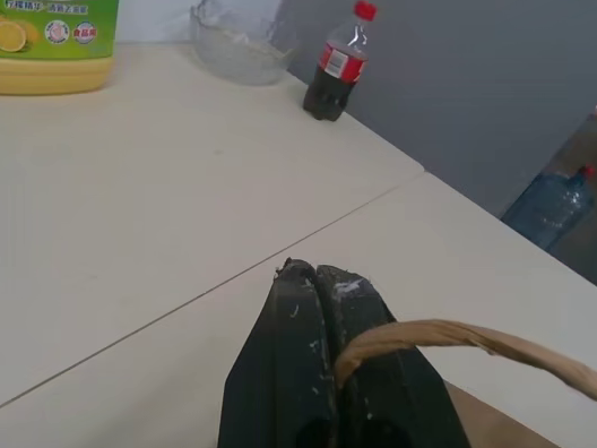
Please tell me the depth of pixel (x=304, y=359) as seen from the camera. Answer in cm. 6.3 centimeters
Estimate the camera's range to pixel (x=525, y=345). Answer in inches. 2.6 inches
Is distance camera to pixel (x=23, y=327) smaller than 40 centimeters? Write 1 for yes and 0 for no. 1
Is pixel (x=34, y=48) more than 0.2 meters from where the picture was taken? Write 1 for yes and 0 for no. 1
